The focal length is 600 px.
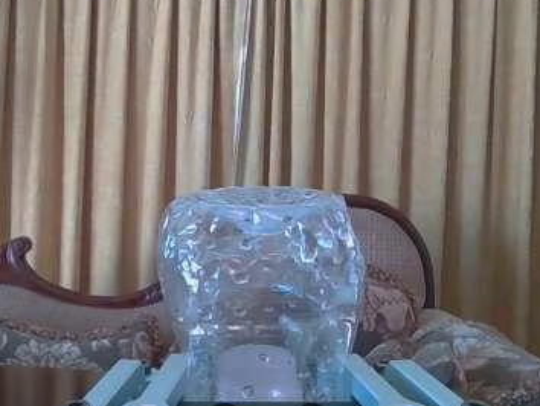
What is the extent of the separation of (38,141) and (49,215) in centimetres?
32.2

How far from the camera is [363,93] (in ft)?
8.43

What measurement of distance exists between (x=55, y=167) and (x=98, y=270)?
0.48 metres

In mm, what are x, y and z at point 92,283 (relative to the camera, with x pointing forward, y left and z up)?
(2488, 758, -342)

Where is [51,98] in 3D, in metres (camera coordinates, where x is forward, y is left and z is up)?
(2.486, 0.934, 0.446)

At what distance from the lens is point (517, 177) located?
255.9cm

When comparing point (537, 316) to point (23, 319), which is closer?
point (23, 319)

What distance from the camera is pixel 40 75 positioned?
2.48m

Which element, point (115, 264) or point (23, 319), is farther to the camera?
point (115, 264)

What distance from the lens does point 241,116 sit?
8.189 ft

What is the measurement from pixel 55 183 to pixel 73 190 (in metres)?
0.09

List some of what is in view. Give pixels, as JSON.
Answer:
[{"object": "bottle", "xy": [261, 278]}]

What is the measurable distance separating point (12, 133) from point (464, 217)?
1.95 metres

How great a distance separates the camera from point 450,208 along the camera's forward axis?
255.8 centimetres

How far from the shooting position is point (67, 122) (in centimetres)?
248.2

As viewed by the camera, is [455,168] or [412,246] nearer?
[412,246]

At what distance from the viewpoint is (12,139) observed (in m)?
2.49

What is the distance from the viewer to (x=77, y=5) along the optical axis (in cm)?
248.4
